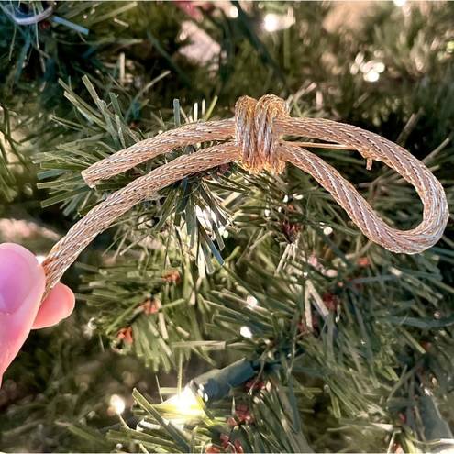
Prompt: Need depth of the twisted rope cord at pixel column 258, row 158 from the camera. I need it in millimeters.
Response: 276

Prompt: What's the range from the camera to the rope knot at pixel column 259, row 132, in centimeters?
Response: 27.4

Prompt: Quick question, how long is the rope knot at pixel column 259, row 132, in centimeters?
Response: 2.2

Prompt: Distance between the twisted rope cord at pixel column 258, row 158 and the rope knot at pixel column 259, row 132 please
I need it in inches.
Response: 0.3

